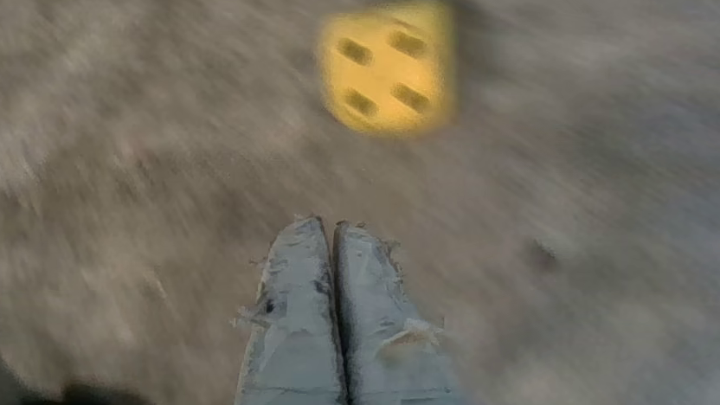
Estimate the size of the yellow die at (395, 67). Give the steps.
Physical span: about 5.6 cm
Opposite edges: (323, 71), (451, 65)
Apparent span = sqrt((451 - 323)^2 + (71 - 65)^2) = 128 px
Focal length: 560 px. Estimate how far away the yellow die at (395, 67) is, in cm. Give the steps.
Distance = focal length * physical span / apparent span = 560 * 5.6 / 128 = 24.5 cm
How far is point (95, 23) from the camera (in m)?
0.316
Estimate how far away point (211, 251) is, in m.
0.373
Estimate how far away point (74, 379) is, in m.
0.475
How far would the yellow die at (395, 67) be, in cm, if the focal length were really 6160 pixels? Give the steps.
Distance = focal length * physical span / apparent span = 6160 * 5.6 / 128 = 269.5 cm
